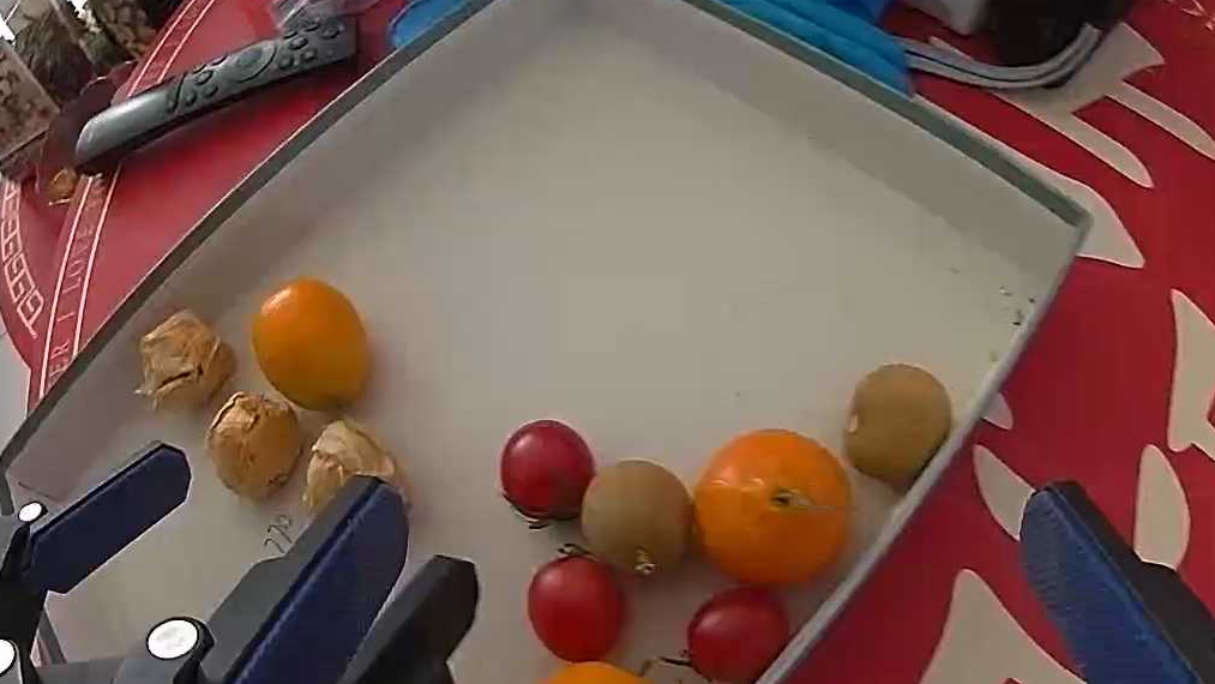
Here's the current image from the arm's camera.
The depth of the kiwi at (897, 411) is 16.4 cm.
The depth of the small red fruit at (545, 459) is 16.2 cm.
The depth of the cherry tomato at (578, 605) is 14.6 cm.
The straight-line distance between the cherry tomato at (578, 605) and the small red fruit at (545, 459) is 3.4 cm.
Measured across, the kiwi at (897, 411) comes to 2.4 cm.
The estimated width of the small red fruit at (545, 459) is 2.1 cm.
